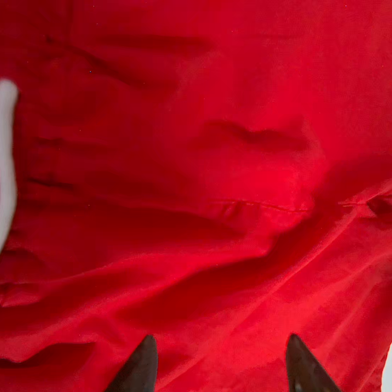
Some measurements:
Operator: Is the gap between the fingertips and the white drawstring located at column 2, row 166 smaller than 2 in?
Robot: No.
